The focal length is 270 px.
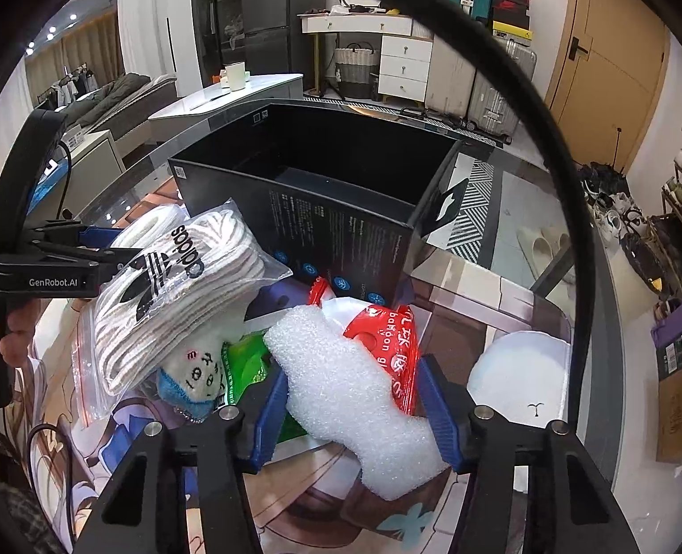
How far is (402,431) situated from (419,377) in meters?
0.024

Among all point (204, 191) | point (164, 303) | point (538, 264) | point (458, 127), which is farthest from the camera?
point (458, 127)

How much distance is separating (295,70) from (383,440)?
2.436 metres

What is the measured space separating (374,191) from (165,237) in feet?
0.588

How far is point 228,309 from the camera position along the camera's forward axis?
0.122 metres

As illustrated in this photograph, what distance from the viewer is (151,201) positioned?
0.249 m

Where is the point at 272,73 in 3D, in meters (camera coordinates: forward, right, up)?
(1.768, -0.594, 1.716)

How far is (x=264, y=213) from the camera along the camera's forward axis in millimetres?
147

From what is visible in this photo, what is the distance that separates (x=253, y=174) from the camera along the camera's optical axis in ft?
0.779

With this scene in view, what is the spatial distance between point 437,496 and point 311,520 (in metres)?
0.064

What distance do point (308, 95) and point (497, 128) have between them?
1.468 m

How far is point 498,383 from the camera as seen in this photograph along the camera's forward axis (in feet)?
0.433

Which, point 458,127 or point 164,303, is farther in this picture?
point 458,127

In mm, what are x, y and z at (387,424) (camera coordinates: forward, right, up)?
(93, 18, -57)

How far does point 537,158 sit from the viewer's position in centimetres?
133.8

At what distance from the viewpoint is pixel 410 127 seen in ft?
0.584

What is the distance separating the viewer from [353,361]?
0.109 m

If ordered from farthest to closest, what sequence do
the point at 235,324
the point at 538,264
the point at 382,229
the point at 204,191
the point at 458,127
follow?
the point at 458,127, the point at 538,264, the point at 204,191, the point at 235,324, the point at 382,229

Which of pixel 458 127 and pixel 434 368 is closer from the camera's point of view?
pixel 434 368

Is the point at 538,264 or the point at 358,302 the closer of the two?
the point at 358,302

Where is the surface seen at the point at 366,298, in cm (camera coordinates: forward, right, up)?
(15.6, 1.5, -1.2)

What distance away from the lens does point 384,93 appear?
5.315ft

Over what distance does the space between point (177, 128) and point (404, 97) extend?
4.797 feet
